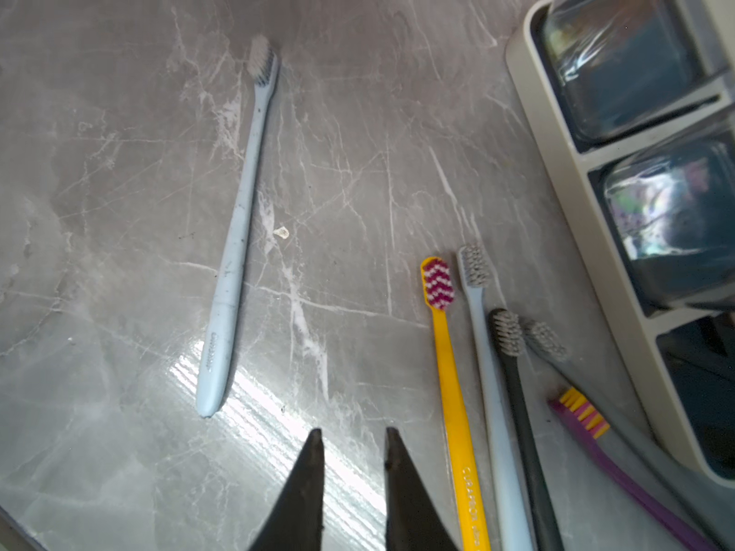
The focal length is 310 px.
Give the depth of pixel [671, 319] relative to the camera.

It's 14.9 centimetres away.

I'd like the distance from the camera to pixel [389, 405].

Somewhere near 16.2 centimetres.

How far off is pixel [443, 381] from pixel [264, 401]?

Estimated: 9.3 centimetres.

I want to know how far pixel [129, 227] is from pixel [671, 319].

Straight line: 27.4 centimetres.

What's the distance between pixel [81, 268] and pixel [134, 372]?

I get 6.1 centimetres.

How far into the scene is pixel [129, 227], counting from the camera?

Looks like 16.3 centimetres.

